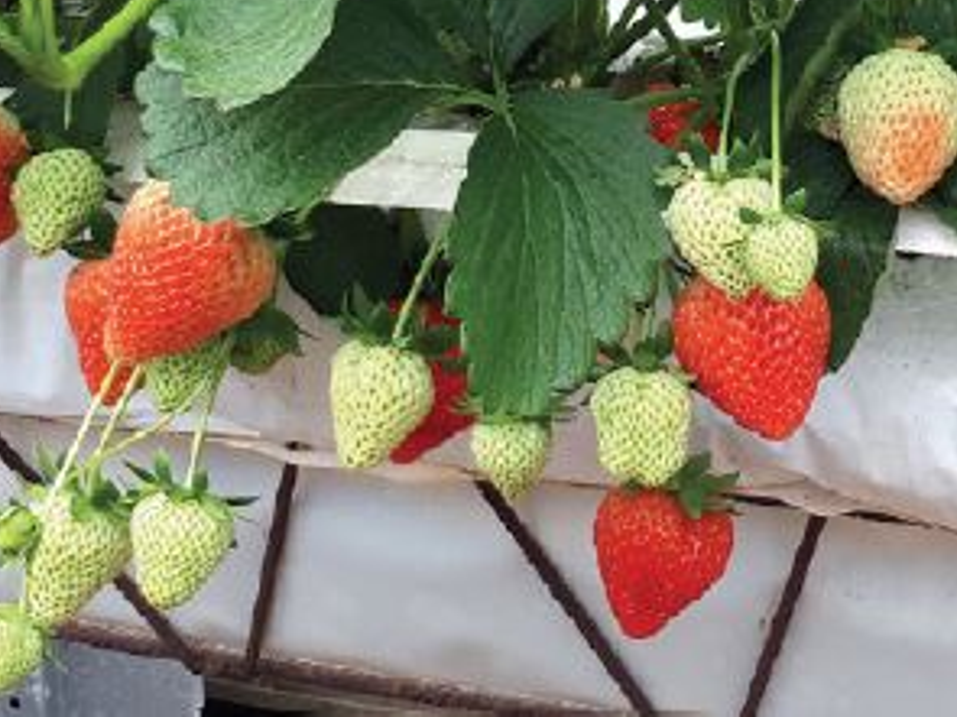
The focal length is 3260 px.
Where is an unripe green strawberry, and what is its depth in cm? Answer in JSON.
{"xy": [903, 121], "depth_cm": 72.2}
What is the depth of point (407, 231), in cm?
80.3
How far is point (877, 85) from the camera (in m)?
0.73
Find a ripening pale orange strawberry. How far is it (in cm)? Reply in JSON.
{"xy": [180, 277], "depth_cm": 72.6}
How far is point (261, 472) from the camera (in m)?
0.84
